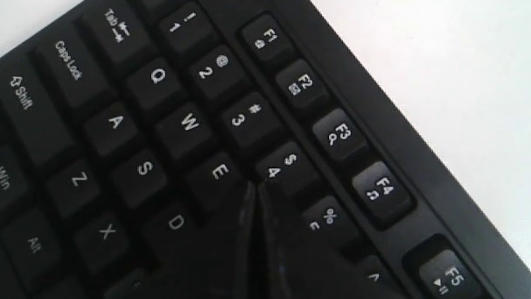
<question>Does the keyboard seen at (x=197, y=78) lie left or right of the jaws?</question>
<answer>Pretty sure it's left.</answer>
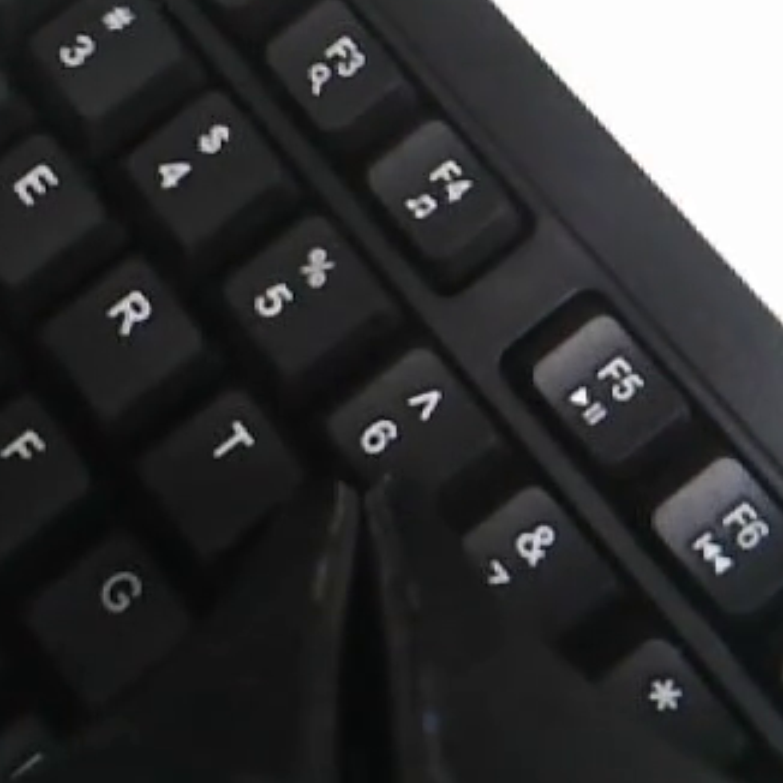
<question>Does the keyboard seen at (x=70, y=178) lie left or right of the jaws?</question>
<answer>Pretty sure it's left.</answer>
